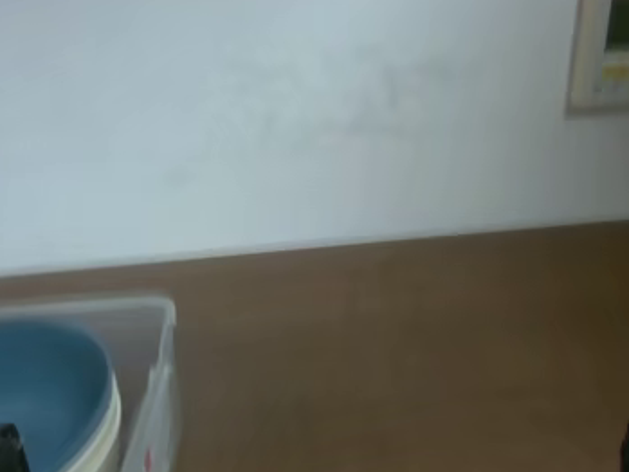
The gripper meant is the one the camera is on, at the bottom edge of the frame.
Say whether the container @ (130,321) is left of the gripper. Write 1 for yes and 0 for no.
1
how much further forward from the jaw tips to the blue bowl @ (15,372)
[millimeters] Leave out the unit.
240
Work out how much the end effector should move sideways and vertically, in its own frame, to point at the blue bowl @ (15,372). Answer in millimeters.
left by 195; down by 166
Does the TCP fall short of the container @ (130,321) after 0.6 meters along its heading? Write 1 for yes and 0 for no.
0
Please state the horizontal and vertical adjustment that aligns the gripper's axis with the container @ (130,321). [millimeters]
left by 118; down by 135
